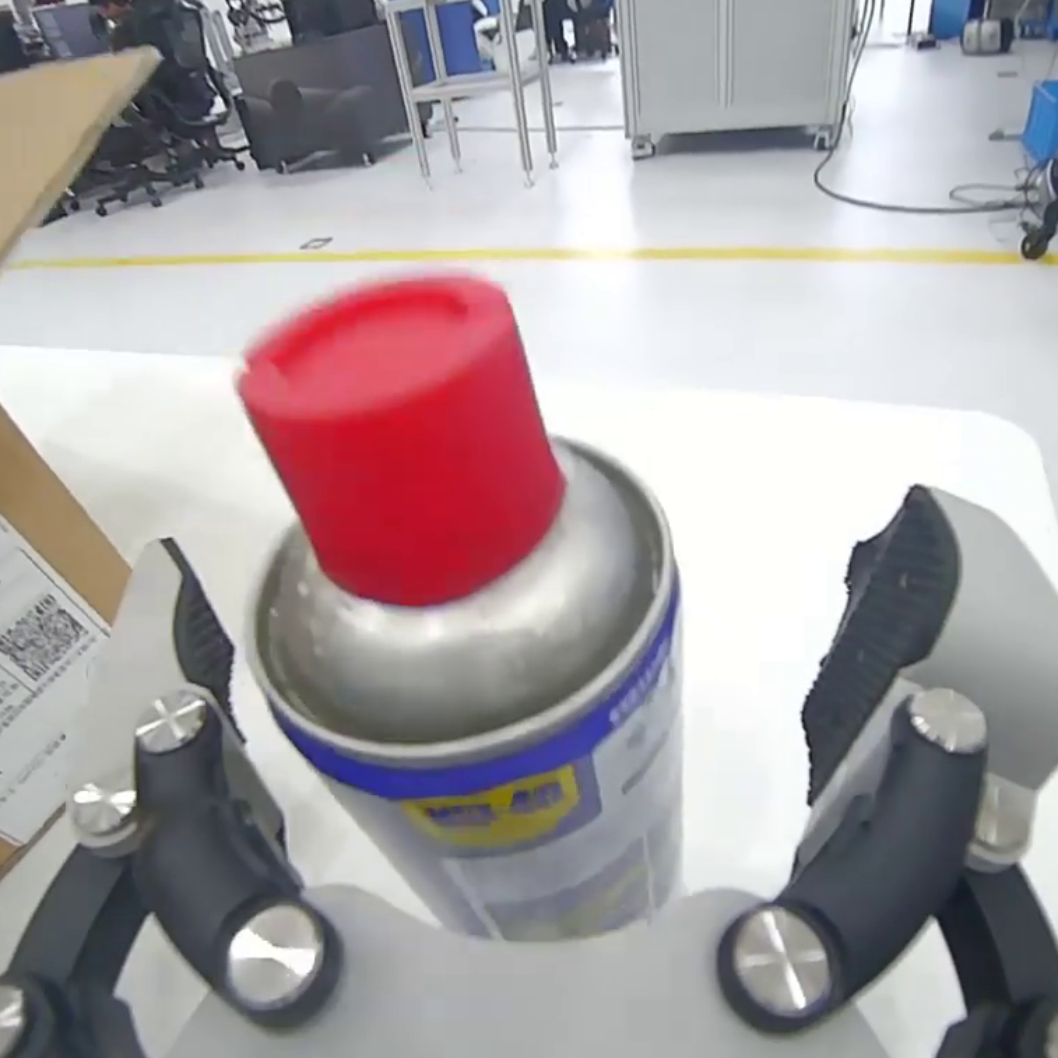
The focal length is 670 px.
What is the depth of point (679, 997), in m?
0.056
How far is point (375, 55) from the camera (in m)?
3.668
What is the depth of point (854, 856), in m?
0.066
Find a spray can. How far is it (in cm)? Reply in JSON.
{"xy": [464, 617], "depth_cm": 8.6}
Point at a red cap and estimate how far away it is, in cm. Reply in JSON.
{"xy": [390, 406], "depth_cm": 6.9}
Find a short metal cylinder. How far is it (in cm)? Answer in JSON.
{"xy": [496, 734], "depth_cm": 8.3}
